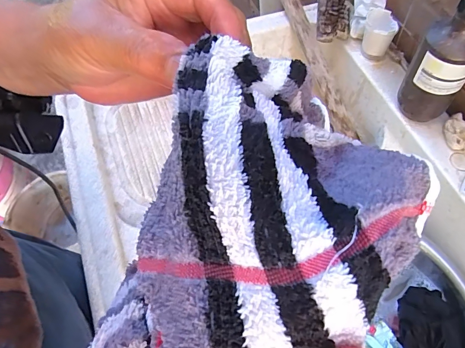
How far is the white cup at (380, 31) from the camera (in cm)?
64.4
